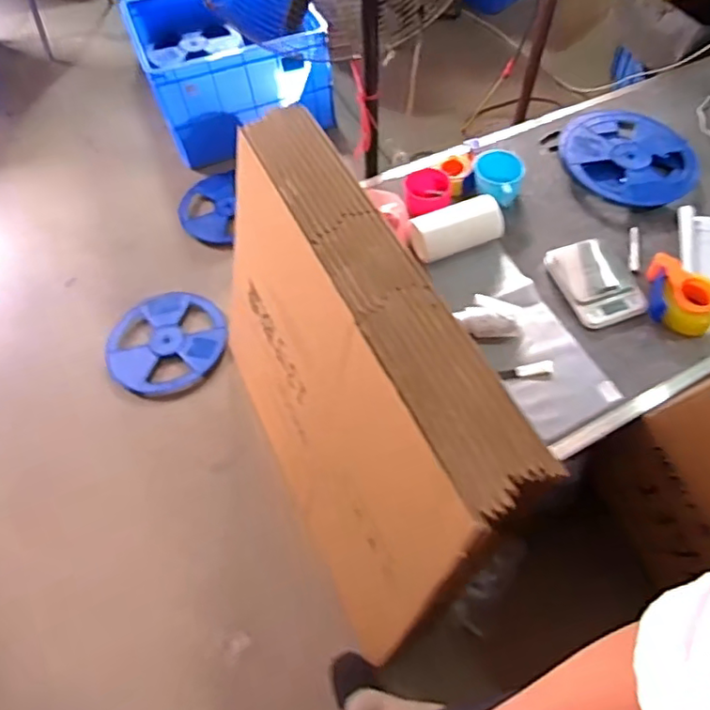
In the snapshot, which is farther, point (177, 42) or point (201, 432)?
point (177, 42)

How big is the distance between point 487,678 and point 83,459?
1.044 meters

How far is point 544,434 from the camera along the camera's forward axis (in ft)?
3.278

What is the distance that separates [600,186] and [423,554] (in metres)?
0.862

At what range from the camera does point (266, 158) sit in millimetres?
1119

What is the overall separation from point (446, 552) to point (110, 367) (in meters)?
1.039

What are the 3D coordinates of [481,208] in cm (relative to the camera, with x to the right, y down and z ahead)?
(25.9, -29.9, 117.8)

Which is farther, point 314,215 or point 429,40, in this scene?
point 429,40

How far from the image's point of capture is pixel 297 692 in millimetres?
1243

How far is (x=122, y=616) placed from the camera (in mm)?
1538

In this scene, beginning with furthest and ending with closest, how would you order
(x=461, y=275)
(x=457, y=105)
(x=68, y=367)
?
(x=457, y=105) → (x=68, y=367) → (x=461, y=275)

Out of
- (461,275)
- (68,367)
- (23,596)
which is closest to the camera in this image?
(461,275)

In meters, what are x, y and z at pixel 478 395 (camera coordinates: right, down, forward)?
(0.175, 0.054, 0.837)

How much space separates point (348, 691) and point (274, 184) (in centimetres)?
97.2

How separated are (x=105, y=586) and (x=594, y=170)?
1477mm

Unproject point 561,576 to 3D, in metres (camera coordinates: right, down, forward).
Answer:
(0.434, 0.454, 1.271)

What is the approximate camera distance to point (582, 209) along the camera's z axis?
1.260 meters

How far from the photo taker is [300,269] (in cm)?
105.4

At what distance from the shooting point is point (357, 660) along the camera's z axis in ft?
4.161

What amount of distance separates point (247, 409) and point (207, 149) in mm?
863

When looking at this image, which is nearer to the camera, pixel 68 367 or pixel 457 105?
pixel 68 367

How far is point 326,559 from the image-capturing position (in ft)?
4.522

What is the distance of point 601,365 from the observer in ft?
3.602
